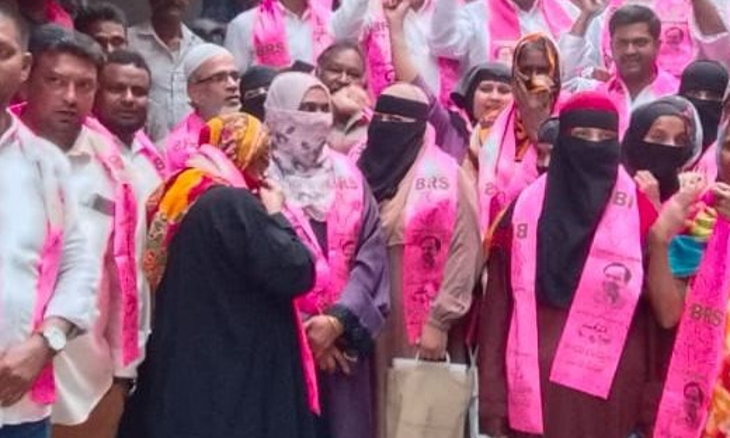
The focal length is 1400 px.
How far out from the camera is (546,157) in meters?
4.54

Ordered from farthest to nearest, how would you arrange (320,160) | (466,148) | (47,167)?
1. (466,148)
2. (320,160)
3. (47,167)

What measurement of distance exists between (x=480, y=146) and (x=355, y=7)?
1275mm

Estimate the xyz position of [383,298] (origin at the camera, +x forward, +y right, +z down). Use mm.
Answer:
(4383, 59, 247)

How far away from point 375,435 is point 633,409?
3.04ft

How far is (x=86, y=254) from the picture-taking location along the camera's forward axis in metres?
3.45

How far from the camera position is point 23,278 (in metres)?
3.28

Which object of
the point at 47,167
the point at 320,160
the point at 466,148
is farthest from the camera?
the point at 466,148

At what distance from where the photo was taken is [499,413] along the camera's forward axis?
4.04 meters

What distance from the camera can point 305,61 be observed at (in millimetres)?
5980

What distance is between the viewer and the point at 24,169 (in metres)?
3.33

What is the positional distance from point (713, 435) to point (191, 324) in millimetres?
1461

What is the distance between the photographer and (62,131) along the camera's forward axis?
3800 millimetres

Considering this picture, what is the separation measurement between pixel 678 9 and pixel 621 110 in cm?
104

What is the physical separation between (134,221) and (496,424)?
1.21 meters

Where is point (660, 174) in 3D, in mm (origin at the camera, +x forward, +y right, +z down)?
(4171, 884, -133)

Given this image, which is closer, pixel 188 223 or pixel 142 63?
pixel 188 223

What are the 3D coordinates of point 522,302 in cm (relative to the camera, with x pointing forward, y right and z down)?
(402, 45, 24)

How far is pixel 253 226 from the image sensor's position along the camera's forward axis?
3.78 metres

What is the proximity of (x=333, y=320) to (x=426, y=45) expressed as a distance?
2.35 m

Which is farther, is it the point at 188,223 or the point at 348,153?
the point at 348,153

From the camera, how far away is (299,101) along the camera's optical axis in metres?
4.27

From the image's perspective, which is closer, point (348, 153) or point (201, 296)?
point (201, 296)
